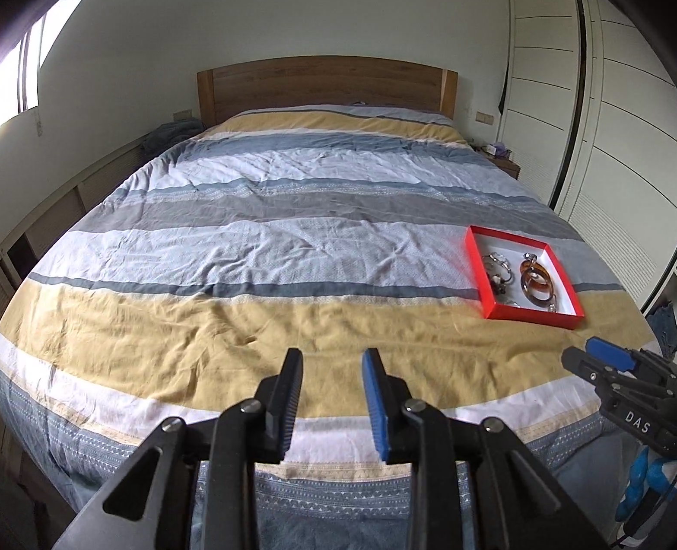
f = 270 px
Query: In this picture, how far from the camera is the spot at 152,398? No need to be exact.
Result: 0.23 meters.
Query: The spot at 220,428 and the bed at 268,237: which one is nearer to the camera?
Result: The spot at 220,428.
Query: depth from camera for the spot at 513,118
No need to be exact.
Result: 1.48 meters.
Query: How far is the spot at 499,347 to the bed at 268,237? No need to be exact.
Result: 0.41 meters.
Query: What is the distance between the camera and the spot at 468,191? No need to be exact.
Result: 0.71 meters.
